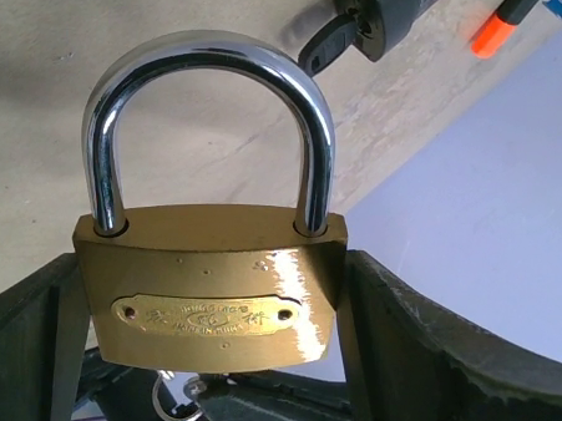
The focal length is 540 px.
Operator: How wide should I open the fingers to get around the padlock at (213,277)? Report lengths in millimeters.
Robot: Approximately 54mm.
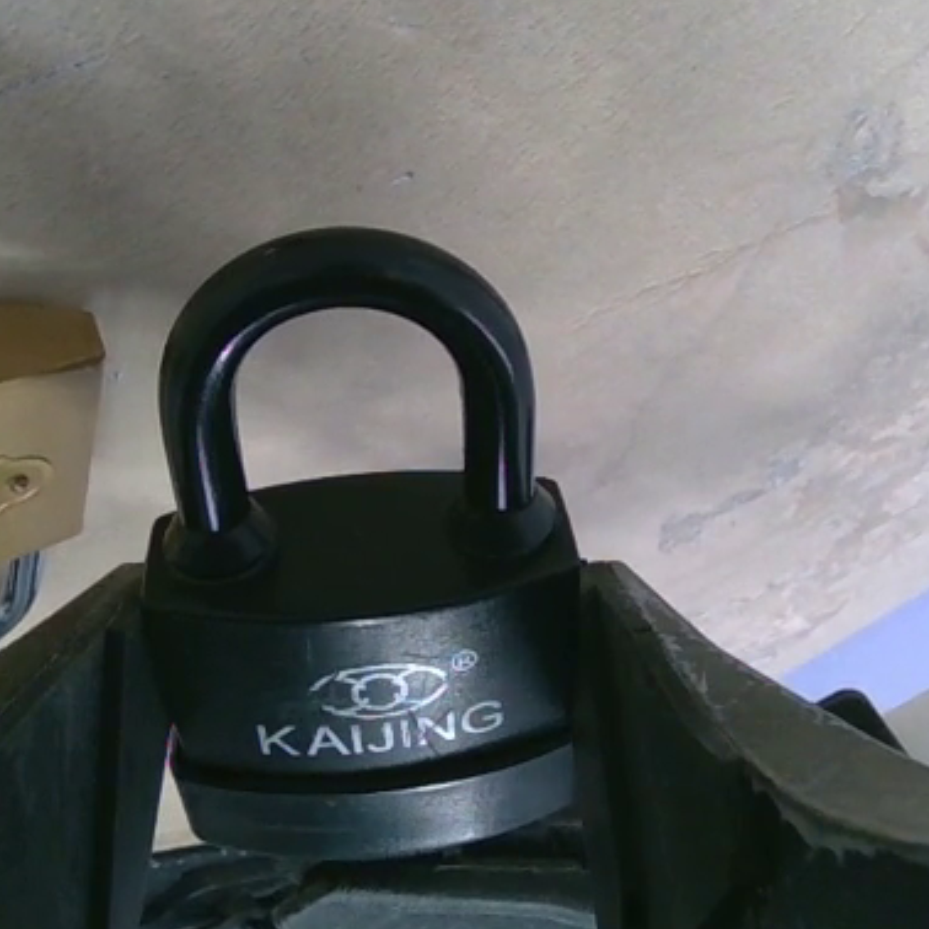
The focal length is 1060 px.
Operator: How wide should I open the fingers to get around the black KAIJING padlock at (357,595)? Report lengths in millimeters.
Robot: Approximately 52mm.
